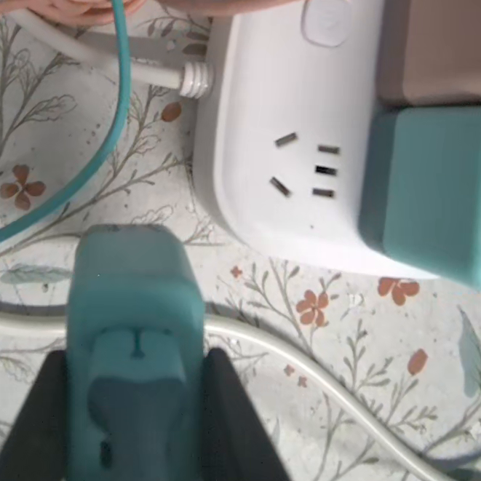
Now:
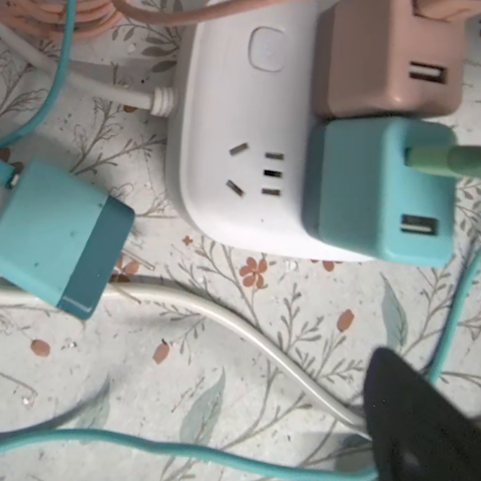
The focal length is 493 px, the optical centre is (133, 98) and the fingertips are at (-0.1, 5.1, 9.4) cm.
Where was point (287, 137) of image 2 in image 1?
[345, 126]
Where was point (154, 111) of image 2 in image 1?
[184, 91]
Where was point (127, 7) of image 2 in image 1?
out of view
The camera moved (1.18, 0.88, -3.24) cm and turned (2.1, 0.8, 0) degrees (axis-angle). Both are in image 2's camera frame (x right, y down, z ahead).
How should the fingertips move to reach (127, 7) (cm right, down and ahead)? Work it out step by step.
Same point in image 1: out of view, so can't triangulate
Depth by eye ≈ 18.0 cm
Right of the camera ≈ -0.2 cm
Down from the camera ≈ -3.1 cm
From the fingertips = (right, down, depth) − fingertips = (-0.2, -3.1, 18.0) − (-0.1, 5.1, 9.4) = (-0.1, -8.2, 8.6) cm
Between the fingers? no
